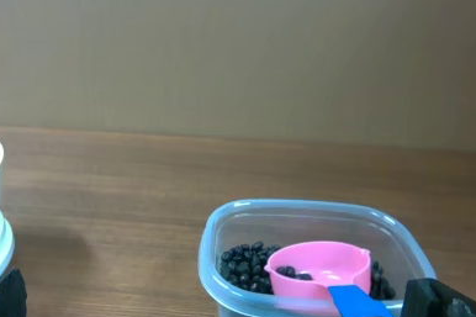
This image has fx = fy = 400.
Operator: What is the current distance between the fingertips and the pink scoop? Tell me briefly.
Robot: The pink scoop is located 0.250 meters from the end effector's fingertips.
